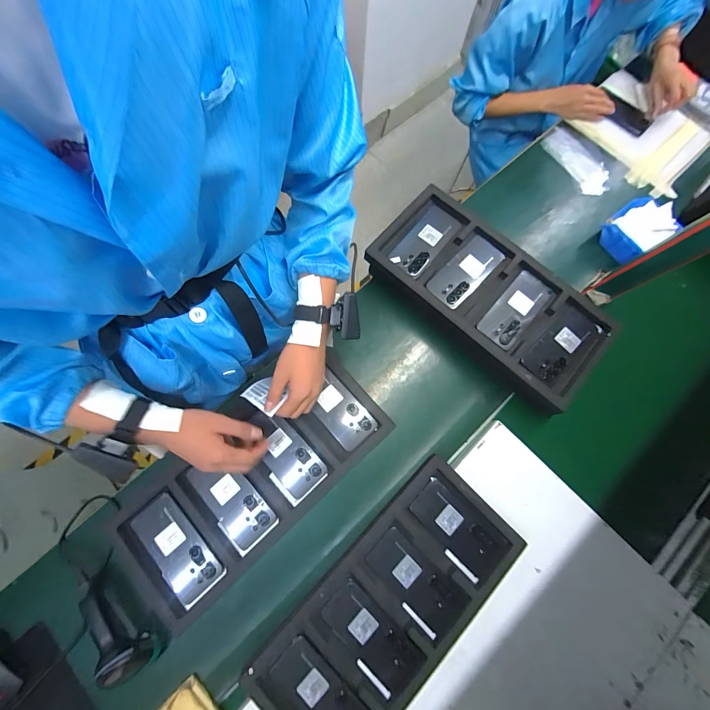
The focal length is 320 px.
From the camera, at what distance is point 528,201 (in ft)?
2.772

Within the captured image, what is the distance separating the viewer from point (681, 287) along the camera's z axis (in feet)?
2.504

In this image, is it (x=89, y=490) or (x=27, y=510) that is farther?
(x=89, y=490)

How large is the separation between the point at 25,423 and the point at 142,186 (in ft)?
1.113

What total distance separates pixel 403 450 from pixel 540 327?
36.5 centimetres

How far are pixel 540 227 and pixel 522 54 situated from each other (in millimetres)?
426

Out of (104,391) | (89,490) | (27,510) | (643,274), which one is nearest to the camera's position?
(104,391)

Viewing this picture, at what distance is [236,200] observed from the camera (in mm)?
278

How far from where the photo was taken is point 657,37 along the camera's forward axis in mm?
885

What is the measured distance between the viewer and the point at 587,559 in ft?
1.986

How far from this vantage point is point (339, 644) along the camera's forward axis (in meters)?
0.532

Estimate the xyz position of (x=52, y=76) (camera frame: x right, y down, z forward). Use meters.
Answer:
(-0.161, -0.148, 0.170)

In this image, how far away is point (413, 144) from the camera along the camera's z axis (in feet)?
6.280

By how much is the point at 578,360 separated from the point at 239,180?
2.164ft

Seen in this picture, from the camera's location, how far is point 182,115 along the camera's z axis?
7.67 inches

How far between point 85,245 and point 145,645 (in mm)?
645

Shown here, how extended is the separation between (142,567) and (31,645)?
9.07 inches

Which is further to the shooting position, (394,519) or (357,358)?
(357,358)

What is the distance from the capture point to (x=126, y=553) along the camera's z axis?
1.756 ft

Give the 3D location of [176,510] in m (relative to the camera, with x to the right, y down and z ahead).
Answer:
(-0.313, 0.272, 0.557)

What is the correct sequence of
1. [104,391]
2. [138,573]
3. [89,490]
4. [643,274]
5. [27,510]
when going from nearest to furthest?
1. [104,391]
2. [138,573]
3. [643,274]
4. [27,510]
5. [89,490]

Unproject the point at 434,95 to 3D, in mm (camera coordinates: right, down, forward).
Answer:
(454, -1479, 1817)

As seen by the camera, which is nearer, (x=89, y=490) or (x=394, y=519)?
(x=394, y=519)
